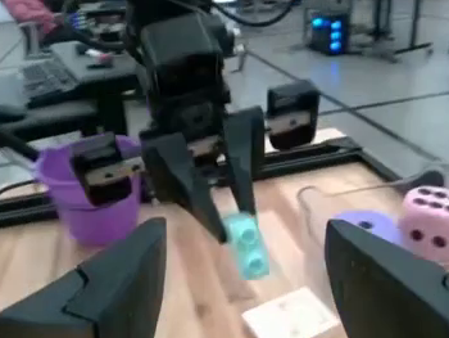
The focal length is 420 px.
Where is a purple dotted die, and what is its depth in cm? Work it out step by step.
Position in the image: (375, 220)
Edge pixels: (348, 211), (401, 234)
Size in pixels = sqrt((401 - 348)^2 + (234 - 211)^2) = 58 px
Actual size ≈ 6.9 cm
Depth = focal length * actual size / size in pixels = 420 * 6.9 / 58 = 50.0 cm
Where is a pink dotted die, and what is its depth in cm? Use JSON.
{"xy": [436, 208], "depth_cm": 54.1}
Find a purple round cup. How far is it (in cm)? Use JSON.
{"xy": [98, 225], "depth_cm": 62.0}
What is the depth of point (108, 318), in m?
0.064
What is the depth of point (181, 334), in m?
0.494
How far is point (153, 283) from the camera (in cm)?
9.1
